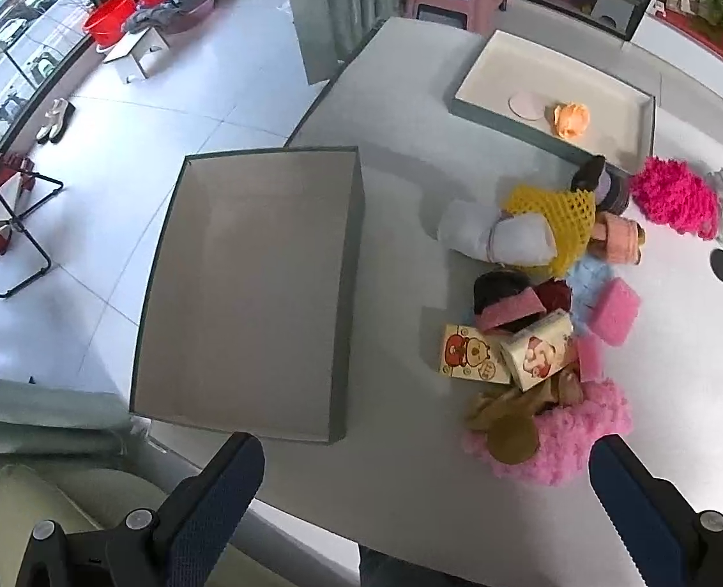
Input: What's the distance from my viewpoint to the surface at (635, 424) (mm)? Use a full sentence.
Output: In this image, the depth of the surface at (635, 424) is roughly 347 millimeters.
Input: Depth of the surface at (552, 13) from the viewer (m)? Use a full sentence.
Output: Relative to the camera, the surface at (552, 13) sits at a depth of 1.284 meters.
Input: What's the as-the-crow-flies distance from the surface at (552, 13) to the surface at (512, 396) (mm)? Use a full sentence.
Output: Measured point to point, the surface at (552, 13) and the surface at (512, 396) are 1789 millimeters apart.
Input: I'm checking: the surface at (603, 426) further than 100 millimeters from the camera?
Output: yes
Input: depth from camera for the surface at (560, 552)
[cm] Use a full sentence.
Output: The camera is separated from the surface at (560, 552) by 31.5 centimeters.
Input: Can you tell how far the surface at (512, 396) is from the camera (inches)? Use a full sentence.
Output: From where the picture was taken, the surface at (512, 396) is about 13.9 inches away.
